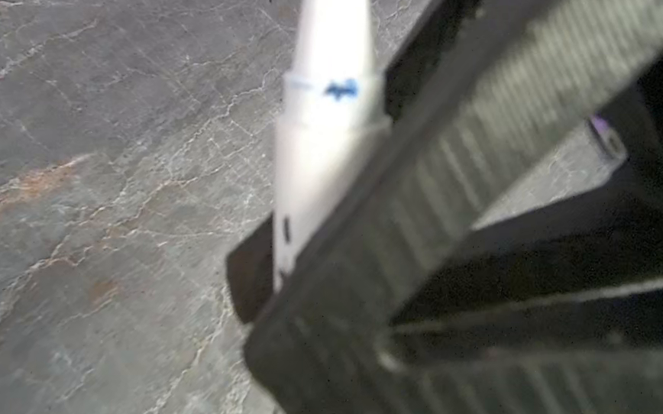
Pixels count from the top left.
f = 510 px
does the spot at column 192, row 131 exceed 40 cm in distance from the camera
no
From the spot at column 21, row 145, how far is the spot at column 127, row 122? Tell me briefly.
4.4 cm
Camera distance of the spot at column 99, row 23? Tell me briefly.
The depth is 24.4 cm.
What is the distance between the camera and the spot at column 235, row 370? Tell me briefly.
The camera is 22.0 cm from the spot at column 235, row 370.
Let me know the depth of the spot at column 127, row 122. Tell me briefly.
Estimated at 23.4 cm.
What distance is the spot at column 183, row 205 from the camera at? Tell me briefly.
23.3 cm or so.
Find the distance between the spot at column 93, row 211 and the camera. Tell me briefly.
I'd say 21.4 cm.
The spot at column 21, row 145 is how far from the camera? Tell me briefly.
Maybe 20.9 cm.
